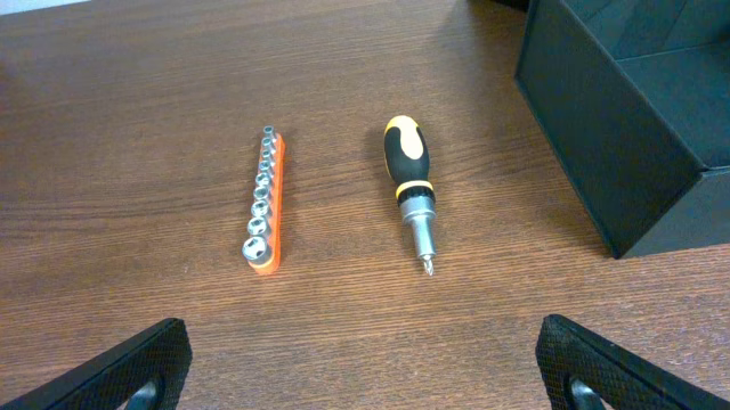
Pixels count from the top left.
Input: Fingertips to the yellow-and-black screwdriver at pixel (406, 153): how far?
Output: It's 17.0 centimetres.
